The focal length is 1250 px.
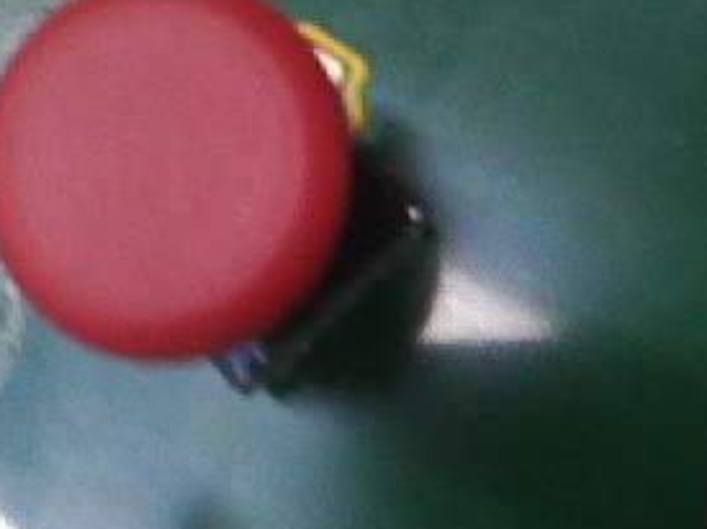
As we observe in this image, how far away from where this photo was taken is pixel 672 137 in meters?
0.181

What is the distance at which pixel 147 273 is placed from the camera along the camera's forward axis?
0.311 ft

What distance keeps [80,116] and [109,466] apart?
10.2cm

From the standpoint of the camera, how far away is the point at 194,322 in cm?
9.5

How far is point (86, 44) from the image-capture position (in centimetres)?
9.7

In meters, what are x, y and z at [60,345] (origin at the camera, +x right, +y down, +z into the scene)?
(-0.045, 0.012, 0.191)

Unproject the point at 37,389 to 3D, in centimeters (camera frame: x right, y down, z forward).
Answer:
(-4.8, 1.9, 19.1)

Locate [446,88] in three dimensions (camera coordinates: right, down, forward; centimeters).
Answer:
(1.4, -2.6, 18.6)

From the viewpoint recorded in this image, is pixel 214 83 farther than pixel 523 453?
No

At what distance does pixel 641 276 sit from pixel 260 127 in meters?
0.098

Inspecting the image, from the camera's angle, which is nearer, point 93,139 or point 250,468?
point 93,139

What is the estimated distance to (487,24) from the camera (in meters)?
0.186

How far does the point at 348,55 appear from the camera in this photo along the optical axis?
0.181 metres

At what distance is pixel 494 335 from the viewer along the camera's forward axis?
18.2 centimetres

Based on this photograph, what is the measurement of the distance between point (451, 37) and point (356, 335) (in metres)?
0.046

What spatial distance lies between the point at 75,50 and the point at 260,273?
0.90 inches

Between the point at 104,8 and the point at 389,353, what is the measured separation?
0.315ft

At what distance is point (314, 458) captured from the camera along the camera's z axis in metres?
0.184

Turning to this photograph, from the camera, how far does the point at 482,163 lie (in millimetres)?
185

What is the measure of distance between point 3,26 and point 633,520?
0.396 feet

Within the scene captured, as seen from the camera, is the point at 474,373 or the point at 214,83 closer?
the point at 214,83
